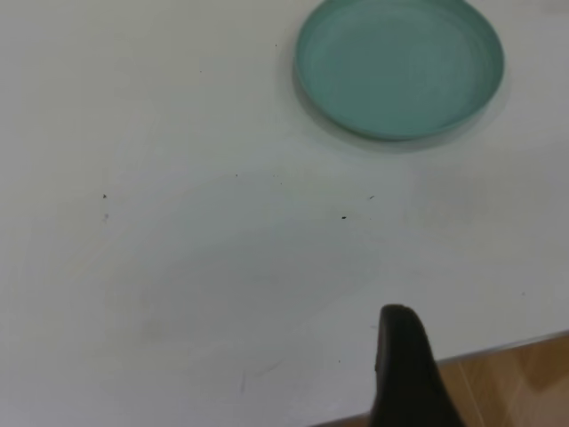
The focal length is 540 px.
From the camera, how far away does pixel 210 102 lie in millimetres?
533

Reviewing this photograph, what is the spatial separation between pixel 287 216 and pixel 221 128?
0.114 meters

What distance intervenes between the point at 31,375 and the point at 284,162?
0.885ft

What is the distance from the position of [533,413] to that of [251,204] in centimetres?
29.6

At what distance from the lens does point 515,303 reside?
17.14 inches

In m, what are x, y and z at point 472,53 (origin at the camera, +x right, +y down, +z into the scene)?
(0.181, -0.166, 0.547)

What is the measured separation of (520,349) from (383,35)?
0.333 metres

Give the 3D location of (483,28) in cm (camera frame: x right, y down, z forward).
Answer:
(19.2, -19.2, 55.0)

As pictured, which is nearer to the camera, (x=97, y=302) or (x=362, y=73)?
(x=97, y=302)

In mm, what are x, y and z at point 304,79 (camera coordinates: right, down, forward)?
(14, -137, 530)

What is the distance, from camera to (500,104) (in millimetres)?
523

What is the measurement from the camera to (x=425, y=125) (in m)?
0.514

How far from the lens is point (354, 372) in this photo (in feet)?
1.359

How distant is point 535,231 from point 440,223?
0.258 ft

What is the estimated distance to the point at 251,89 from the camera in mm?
540

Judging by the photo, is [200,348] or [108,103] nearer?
[200,348]

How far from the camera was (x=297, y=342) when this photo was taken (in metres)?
0.425

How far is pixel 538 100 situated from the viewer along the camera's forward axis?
524 mm

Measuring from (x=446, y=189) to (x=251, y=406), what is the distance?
0.247 metres

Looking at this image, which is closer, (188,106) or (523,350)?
(523,350)

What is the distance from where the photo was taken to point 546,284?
0.442m
